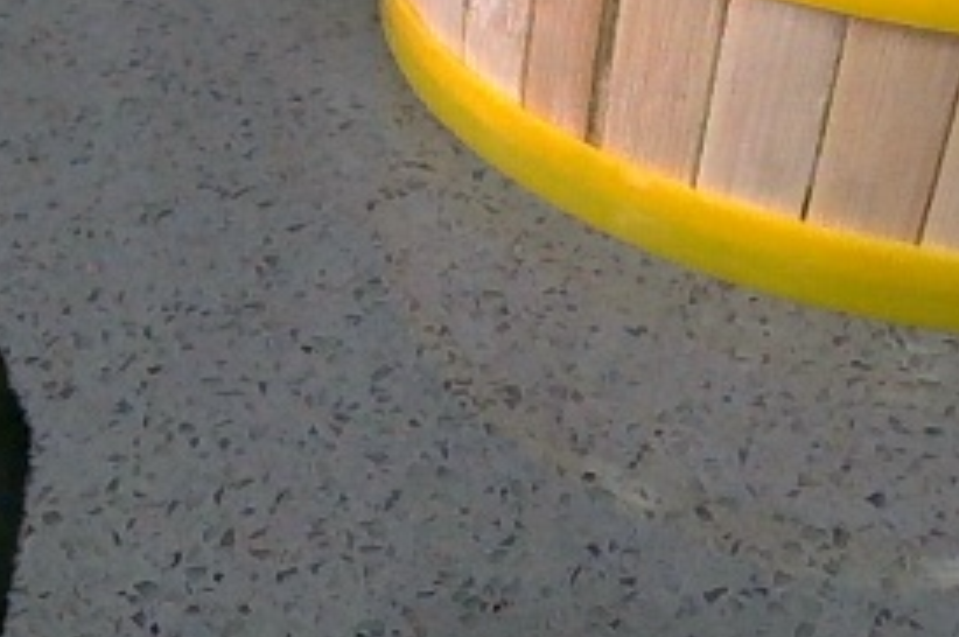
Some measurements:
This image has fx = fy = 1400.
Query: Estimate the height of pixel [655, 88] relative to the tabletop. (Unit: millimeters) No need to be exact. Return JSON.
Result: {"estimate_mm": 31}
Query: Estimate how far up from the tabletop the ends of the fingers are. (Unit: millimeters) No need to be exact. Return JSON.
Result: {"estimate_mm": 71}
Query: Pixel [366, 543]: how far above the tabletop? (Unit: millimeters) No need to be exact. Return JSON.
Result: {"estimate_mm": 0}
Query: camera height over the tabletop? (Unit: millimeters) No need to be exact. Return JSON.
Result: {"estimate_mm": 142}
